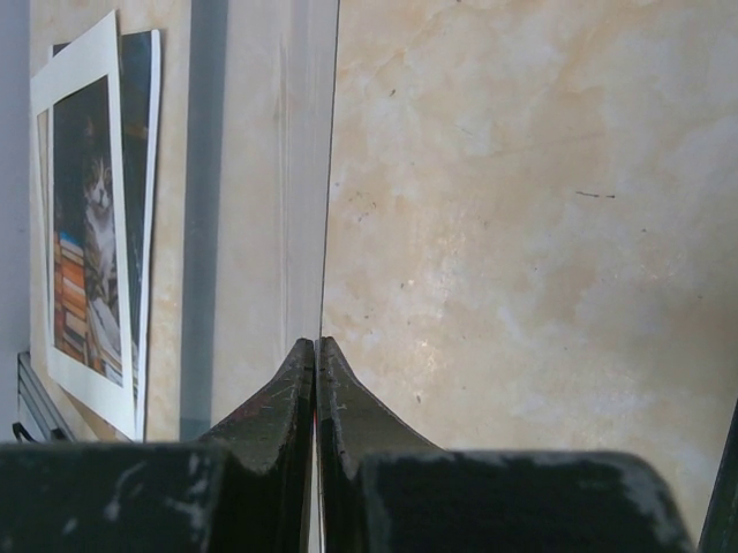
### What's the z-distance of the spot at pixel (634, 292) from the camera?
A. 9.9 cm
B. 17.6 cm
B.

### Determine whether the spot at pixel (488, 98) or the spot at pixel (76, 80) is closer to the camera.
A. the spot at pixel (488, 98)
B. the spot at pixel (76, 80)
A.

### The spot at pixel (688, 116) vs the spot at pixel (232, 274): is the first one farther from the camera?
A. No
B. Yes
A.

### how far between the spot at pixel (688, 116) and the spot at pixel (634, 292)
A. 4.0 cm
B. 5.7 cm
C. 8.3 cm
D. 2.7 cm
B.

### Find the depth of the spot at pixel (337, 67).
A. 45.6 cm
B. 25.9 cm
B.

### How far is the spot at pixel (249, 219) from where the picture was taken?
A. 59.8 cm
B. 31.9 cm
B.

